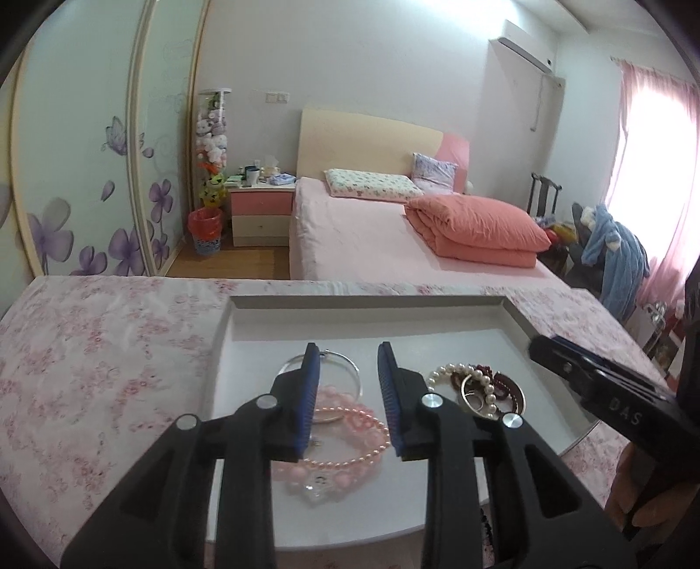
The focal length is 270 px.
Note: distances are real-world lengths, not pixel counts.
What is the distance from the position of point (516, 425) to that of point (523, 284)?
50.50 inches

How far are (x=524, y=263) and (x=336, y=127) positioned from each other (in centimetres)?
158.8

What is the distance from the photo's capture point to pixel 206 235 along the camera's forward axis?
5.328ft

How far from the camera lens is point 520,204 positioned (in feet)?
8.275

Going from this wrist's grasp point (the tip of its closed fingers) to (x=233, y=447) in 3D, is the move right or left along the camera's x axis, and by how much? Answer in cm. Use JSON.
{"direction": "left", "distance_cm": 2.9}

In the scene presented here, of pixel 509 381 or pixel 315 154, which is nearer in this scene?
pixel 509 381

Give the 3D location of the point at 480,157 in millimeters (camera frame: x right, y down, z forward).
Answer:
(1257, -1229, 2149)

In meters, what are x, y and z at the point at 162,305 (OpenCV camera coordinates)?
(-0.211, 0.023, 0.250)

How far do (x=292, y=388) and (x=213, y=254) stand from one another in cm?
191.1

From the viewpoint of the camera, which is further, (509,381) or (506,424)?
(509,381)

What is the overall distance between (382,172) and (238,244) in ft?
4.108

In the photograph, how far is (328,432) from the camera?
172 millimetres

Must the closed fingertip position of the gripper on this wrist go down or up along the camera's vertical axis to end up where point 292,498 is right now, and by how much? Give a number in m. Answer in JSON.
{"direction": "down", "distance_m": 0.099}

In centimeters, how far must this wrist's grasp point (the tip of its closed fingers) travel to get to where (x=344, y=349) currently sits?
11.6

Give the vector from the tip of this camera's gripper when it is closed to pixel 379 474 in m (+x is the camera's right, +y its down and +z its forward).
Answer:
(0.021, 0.093, 0.018)

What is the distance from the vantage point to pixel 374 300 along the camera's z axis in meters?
0.268

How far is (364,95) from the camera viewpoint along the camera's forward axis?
1.707 meters

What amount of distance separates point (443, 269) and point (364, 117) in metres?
1.425

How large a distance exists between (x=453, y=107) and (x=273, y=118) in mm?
1521

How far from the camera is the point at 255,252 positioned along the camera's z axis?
71.92 inches

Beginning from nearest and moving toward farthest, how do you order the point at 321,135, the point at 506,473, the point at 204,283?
1. the point at 506,473
2. the point at 204,283
3. the point at 321,135

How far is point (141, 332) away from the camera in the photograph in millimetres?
212

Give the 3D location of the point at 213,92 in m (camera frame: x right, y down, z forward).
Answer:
(-0.954, -1.362, 1.348)

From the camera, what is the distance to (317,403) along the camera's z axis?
0.593ft

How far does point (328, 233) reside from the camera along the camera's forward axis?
120.1 cm

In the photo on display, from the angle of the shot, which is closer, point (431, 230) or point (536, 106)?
point (431, 230)

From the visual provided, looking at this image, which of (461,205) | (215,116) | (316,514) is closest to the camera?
(316,514)
